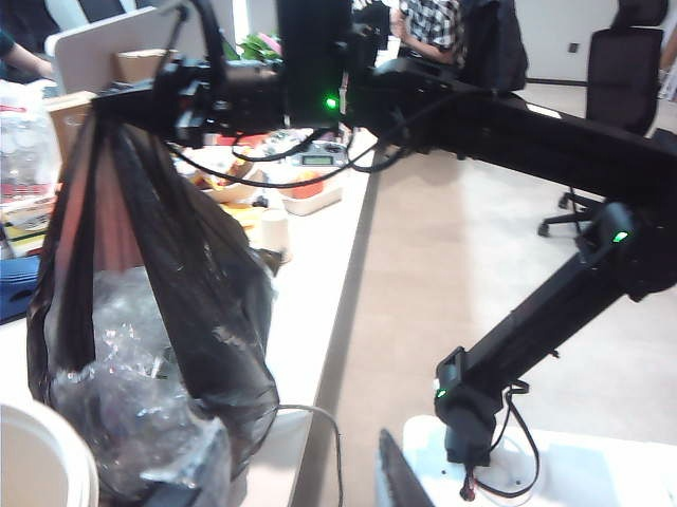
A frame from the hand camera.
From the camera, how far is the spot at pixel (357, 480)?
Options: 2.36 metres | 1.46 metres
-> 1.46 metres
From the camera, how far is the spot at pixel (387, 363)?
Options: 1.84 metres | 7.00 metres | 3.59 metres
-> 1.84 metres
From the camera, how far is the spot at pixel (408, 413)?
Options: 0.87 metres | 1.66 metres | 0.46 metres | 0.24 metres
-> 1.66 metres
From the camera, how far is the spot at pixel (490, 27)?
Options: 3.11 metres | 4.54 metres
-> 3.11 metres
